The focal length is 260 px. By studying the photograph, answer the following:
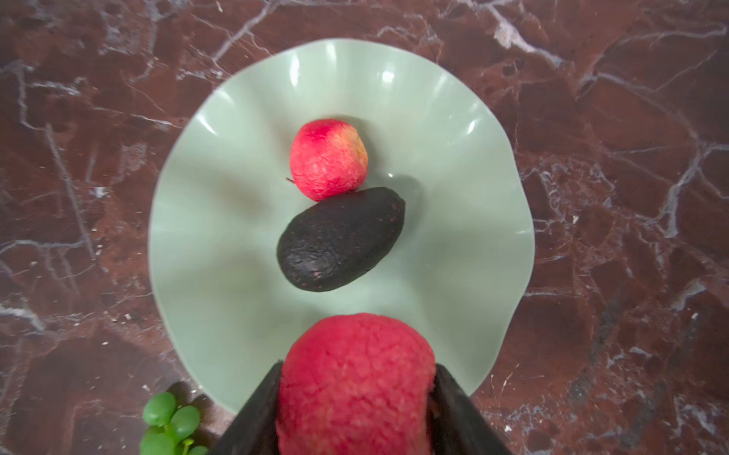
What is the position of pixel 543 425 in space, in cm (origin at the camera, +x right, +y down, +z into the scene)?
(13.6, 13.2, 18.4)

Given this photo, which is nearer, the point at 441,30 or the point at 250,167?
the point at 250,167

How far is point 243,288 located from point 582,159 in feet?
0.939

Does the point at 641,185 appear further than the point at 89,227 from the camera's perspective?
No

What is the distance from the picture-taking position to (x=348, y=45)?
0.550ft

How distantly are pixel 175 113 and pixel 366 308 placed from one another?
24.3 centimetres

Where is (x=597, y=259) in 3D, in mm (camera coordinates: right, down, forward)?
(190, 22, 201)

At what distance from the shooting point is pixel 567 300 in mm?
197

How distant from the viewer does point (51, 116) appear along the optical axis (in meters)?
0.249

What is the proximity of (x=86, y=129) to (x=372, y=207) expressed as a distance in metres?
0.289

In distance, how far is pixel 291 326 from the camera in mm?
188

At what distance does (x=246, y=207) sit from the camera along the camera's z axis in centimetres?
19.6

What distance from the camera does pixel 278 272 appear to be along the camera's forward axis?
7.96 inches

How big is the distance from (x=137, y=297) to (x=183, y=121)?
5.97 inches

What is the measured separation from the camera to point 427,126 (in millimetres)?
179

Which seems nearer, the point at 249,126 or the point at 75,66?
the point at 249,126

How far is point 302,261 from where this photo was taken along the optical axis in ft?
0.518

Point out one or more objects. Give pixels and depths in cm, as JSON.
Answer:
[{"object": "red apple", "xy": [328, 159], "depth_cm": 16.7}, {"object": "fruit bowl", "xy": [220, 220], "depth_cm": 18.1}, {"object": "avocado", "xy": [340, 240], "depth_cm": 15.6}]
